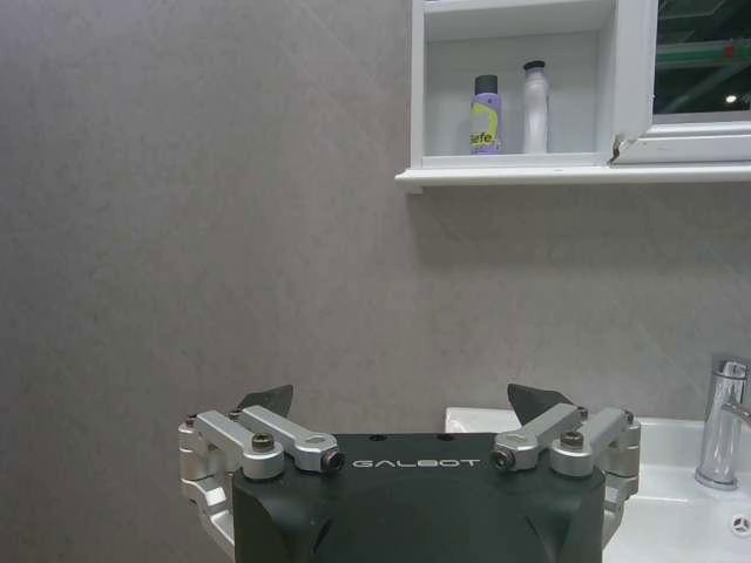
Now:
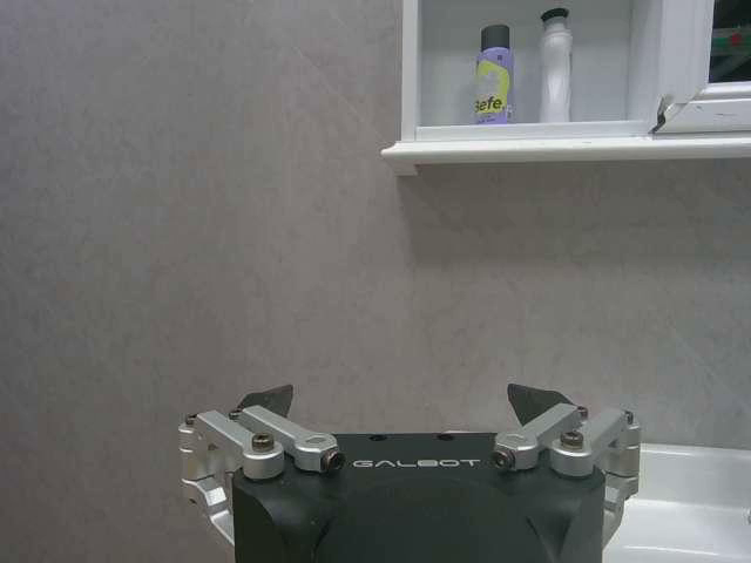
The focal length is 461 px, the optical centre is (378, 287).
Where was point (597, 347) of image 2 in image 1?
[573, 336]
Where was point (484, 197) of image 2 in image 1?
[478, 212]
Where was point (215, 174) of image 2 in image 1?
[251, 192]
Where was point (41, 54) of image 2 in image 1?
[104, 91]
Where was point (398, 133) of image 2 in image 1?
[407, 161]
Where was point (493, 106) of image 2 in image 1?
[484, 139]
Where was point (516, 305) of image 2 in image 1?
[506, 302]
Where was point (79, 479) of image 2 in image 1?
[128, 455]
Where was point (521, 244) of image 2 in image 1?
[509, 251]
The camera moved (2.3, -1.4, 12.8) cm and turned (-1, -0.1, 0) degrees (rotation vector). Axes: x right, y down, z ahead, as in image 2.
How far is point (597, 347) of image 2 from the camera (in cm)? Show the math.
Match in image 1: (573, 336)
Lens distortion: small
With the camera's turn undone = (573, 336) rotated by (1, 0.1, 0) degrees = (574, 328)
Shift in x = 574 - 597 = -23 px
Pixels from centre = 574 - 378 = 196 px
Depth = (focal length * move right - pixels from centre * move ahead) / shift = (461 * 2.3 - 196 * 12.8) / (-23) = (1060.3 - 2508.8) / (-23) = -1448.5 / (-23) = 63.0 cm
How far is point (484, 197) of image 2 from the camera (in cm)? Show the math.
Match in image 1: (478, 212)
Lens distortion: small
With the camera's turn undone = (478, 212) rotated by (1, 0.1, 0) degrees = (479, 204)
Shift in y = 204 - 197 = 7 px, too small to triangulate
Depth ~ 63.0 cm
